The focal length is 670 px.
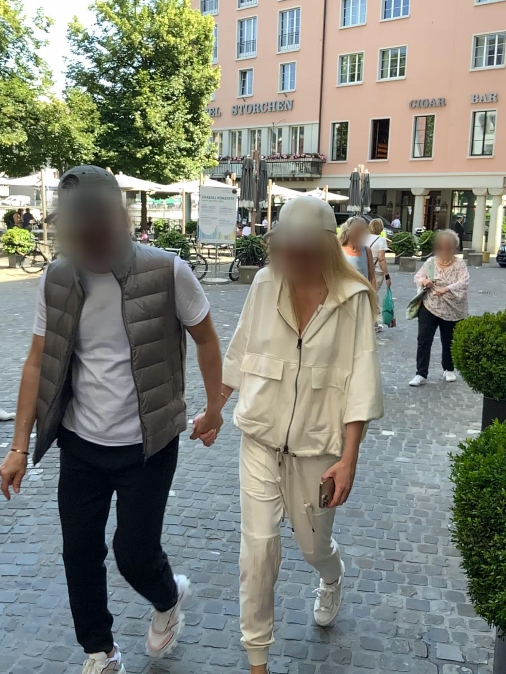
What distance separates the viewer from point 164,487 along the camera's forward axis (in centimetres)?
215

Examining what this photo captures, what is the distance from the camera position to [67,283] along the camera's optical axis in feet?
6.68

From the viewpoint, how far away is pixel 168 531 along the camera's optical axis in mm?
3437

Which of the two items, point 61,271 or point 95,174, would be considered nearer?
point 95,174

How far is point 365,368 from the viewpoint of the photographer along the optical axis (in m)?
2.10

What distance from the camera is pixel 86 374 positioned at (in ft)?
6.83

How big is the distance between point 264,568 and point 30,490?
2276 millimetres

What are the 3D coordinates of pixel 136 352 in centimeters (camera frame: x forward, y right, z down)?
(199, -34, 5)

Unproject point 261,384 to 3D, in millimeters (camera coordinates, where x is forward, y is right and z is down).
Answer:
(2209, 29, 154)

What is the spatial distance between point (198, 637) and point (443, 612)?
1.00 meters

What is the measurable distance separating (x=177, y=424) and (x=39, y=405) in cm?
43

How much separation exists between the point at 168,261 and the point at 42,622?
1.64m

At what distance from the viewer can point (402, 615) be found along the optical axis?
2767 mm

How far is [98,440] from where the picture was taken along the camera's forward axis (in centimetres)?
213

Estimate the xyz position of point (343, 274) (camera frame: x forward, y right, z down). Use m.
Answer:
(2.14, 0.29, -0.20)

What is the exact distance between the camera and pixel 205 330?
7.01 ft

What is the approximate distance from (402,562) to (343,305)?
64.9 inches

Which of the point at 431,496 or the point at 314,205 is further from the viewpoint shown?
the point at 431,496

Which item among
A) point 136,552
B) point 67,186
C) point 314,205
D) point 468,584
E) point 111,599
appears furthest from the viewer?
point 111,599

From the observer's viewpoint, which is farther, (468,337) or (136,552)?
(468,337)

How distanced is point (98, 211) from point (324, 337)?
2.59ft

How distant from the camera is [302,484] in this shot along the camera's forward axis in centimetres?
221

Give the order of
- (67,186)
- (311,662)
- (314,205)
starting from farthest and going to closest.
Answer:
(311,662) → (314,205) → (67,186)
